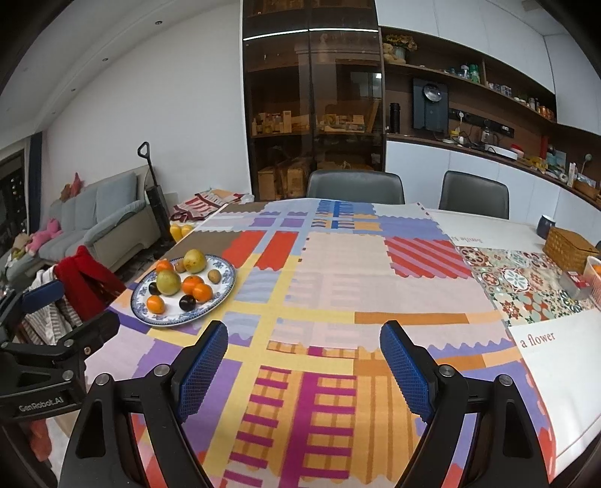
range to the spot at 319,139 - 125.8 cm.
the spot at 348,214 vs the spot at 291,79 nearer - The spot at 348,214.
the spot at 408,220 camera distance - 65.1 cm.
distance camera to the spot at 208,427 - 18.8 cm.
